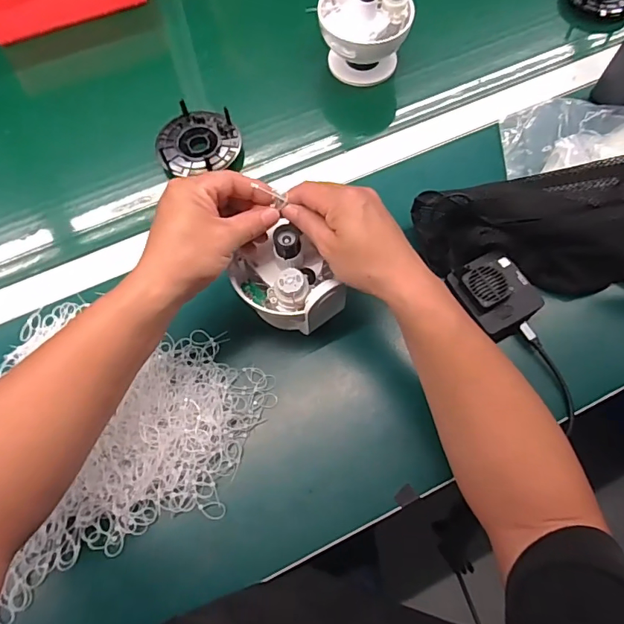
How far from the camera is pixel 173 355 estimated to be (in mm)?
473

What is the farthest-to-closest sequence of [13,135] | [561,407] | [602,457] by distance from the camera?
[602,457]
[13,135]
[561,407]

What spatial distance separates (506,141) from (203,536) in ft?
1.79

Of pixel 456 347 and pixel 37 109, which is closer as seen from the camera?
pixel 456 347

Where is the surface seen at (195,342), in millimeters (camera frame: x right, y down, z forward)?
(-121, 32, 485)

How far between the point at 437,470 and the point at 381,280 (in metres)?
0.20

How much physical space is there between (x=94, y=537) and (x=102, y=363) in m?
0.20

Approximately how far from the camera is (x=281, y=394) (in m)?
0.47

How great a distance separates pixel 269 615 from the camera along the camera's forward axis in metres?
0.33

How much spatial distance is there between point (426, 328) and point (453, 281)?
0.14 m

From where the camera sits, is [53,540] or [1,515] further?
[53,540]

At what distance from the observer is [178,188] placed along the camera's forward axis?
35.8 centimetres

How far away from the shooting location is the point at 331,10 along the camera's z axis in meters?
0.57

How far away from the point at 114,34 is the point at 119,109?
4.75 inches

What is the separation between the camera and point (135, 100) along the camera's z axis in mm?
830

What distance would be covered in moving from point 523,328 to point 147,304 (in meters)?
0.36

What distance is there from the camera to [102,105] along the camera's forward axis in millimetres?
804

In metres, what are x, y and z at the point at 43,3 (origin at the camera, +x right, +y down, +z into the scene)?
(-0.368, -0.424, 0.640)

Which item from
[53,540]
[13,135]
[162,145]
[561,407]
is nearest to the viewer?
[53,540]

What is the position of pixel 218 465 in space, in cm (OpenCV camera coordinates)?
(-8.7, 14.5, 43.6)

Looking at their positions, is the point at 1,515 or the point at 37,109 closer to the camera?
the point at 1,515

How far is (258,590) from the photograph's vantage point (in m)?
0.38

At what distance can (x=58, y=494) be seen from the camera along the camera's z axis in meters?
0.35
